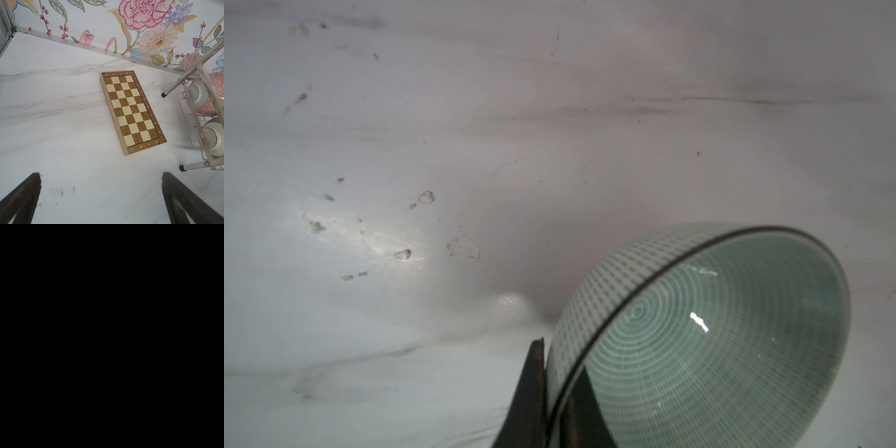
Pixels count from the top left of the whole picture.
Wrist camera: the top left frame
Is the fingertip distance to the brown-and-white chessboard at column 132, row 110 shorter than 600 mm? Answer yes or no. Yes.
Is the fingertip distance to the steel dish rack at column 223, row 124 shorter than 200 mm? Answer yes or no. No.
